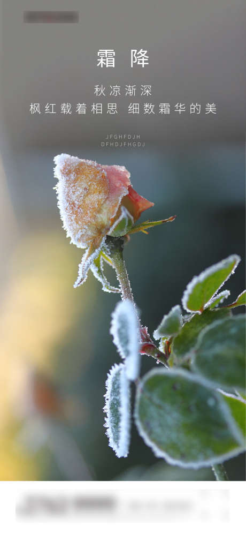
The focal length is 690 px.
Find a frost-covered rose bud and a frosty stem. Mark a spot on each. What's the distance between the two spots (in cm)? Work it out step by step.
Frost-covered rose bud: at (94, 204), depth ≈ 21.5 cm
Frosty stem: at (128, 293), depth ≈ 20.8 cm
Offset in the image plane ≈ 2.9 cm
Depth offset = 21.5 - 20.8 = 0.7 cm
Straight-line distance = sqrt(offset in the image plane^2 + depth offset^2) = sqrt(2.9^2 + 0.7^2) = 3.0 cm
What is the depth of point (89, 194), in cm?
21.6
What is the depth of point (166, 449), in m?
0.18
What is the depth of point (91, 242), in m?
0.22
